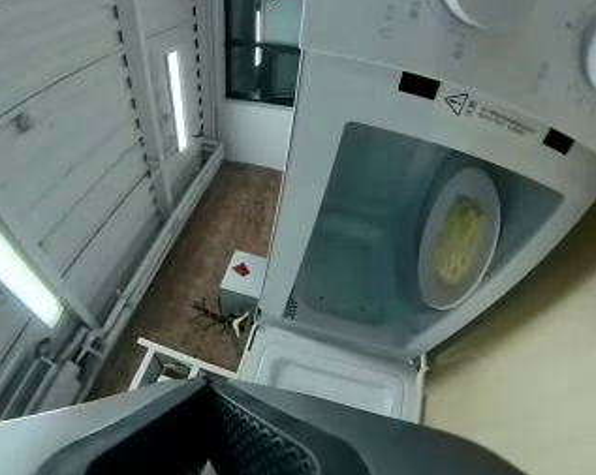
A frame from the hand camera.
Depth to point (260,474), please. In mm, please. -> From the viewpoint of this photo, point (260,474) is 76 mm away.
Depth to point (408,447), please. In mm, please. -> From the viewpoint of this photo, point (408,447) is 63 mm away.
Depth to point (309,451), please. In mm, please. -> From the viewpoint of this photo, point (309,451) is 63 mm away.
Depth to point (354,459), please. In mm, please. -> From the viewpoint of this photo, point (354,459) is 60 mm away.
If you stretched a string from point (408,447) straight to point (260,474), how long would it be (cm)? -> The distance from point (408,447) to point (260,474) is 4.7 cm.
